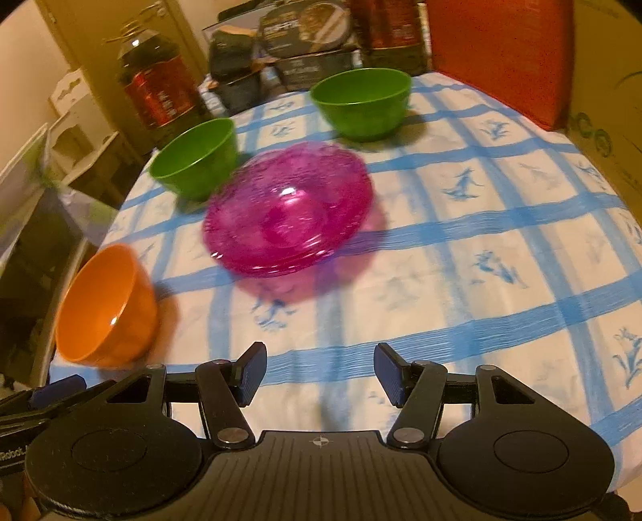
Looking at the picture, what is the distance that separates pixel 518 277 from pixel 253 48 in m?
0.629

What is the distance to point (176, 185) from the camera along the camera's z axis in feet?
1.199

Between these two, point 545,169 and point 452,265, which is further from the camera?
point 545,169

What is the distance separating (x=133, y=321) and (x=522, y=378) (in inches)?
13.43

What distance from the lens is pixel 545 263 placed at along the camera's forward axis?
228 mm

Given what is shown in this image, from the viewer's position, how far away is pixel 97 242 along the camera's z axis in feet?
2.606

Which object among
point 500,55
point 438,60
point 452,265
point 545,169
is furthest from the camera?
point 438,60

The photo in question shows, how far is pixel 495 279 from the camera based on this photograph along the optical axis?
236 mm

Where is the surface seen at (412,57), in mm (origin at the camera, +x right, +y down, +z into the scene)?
(194, -462, 487)

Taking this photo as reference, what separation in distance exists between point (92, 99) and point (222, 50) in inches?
52.64

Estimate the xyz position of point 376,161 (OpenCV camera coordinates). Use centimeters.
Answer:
(7.2, -15.0, 36.5)

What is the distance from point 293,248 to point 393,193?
12.8 centimetres

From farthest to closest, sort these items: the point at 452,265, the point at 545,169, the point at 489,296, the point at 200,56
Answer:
the point at 200,56
the point at 545,169
the point at 452,265
the point at 489,296

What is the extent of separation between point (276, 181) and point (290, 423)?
27.3cm

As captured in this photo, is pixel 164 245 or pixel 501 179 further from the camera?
pixel 164 245

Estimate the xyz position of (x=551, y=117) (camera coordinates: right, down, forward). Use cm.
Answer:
(36.2, -25.0, 31.5)

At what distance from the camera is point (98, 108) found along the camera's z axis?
112.6cm

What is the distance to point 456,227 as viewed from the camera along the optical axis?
278mm

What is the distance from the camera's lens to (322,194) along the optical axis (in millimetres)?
337

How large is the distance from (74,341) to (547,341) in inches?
18.95

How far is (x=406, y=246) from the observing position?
0.281m

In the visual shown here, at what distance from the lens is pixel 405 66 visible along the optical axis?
0.504m
